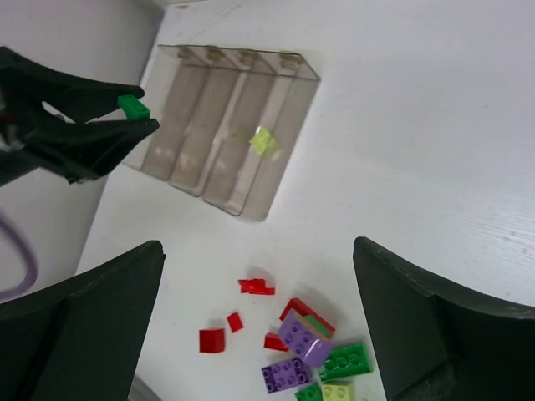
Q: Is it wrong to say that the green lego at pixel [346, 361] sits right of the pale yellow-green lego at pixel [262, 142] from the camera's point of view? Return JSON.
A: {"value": "no"}
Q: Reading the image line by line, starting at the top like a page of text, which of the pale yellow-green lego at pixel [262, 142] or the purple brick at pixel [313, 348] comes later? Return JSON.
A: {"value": "the purple brick"}
